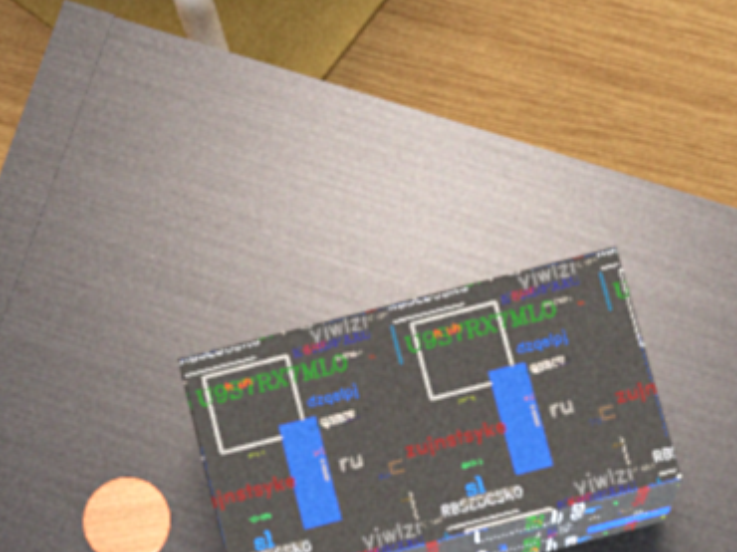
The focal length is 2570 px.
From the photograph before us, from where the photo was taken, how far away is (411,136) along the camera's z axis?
77.8cm

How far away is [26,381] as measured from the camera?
2.513 ft

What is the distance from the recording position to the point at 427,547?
673mm

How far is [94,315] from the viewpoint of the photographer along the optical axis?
77.0 cm

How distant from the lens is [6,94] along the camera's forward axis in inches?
48.68

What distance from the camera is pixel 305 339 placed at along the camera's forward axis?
0.69 meters

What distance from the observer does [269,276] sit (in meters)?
0.77
